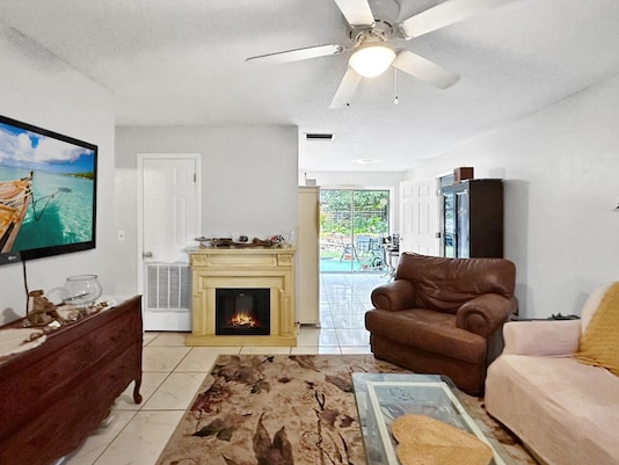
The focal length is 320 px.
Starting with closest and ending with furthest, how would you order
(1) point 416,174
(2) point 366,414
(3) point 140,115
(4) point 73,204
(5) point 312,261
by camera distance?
(2) point 366,414 < (4) point 73,204 < (3) point 140,115 < (5) point 312,261 < (1) point 416,174

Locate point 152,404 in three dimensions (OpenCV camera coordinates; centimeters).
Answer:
(-114, 124, 232)

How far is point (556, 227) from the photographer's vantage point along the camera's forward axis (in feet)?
9.79

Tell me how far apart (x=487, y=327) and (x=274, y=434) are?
1.68 metres

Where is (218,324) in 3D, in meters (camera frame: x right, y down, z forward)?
(-0.98, 0.98, 3.44)

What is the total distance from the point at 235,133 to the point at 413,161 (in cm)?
387

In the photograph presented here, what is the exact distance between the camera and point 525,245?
3.39m

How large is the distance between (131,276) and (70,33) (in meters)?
2.63

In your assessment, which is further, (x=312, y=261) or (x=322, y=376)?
(x=312, y=261)

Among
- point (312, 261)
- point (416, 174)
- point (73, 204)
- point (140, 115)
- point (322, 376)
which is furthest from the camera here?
point (416, 174)

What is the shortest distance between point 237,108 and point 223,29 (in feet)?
4.32

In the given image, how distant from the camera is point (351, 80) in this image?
5.85 ft

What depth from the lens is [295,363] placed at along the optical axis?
2.95m

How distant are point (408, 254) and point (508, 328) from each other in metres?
1.47

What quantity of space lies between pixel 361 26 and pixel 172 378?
2.85 metres

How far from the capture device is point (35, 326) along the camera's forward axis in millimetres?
1620

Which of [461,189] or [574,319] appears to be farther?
[461,189]

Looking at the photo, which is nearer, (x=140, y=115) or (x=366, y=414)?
(x=366, y=414)

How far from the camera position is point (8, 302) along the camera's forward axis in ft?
5.70

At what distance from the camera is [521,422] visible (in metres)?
1.80

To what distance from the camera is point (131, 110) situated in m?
3.10

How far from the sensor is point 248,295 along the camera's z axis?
3.46 meters

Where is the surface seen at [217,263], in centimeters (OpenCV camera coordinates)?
(-99, 33, 341)
